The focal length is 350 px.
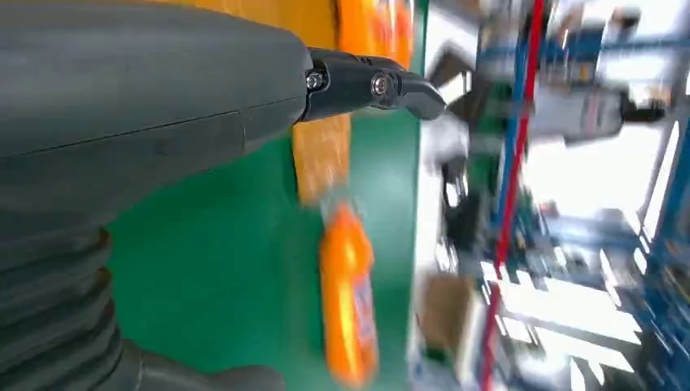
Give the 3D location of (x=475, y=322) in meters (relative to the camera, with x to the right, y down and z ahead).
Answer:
(0.286, 0.286, 0.794)

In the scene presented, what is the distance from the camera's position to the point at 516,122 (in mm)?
1881

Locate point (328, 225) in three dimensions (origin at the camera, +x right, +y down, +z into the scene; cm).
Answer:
(-2.9, 3.5, 44.5)

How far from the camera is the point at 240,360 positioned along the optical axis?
38.2 centimetres

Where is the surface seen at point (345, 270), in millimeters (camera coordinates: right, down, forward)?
(-7, 91, 437)

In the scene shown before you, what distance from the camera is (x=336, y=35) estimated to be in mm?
426

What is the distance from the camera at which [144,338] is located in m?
0.28

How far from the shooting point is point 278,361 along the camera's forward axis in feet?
1.45

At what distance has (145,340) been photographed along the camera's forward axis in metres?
0.28

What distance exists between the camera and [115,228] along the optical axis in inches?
9.85

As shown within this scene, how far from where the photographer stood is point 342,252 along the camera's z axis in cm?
43.9

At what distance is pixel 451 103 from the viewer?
0.74 metres
